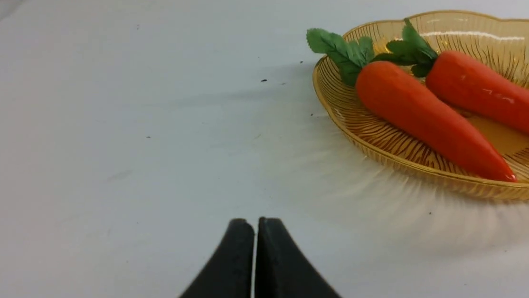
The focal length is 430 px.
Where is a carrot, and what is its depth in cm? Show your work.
Location: (394, 95)
Endpoints: (395, 126), (426, 88)
Apparent size = sqrt((426 - 395)**2 + (126 - 88)**2) = 49 px
Physical size ~ 3.7 cm
Depth = focal length * physical size / apparent size = 430 * 3.7 / 49 = 32.5 cm
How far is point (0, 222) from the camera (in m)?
0.304
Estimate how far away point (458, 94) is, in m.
0.348
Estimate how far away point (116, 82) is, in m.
0.448
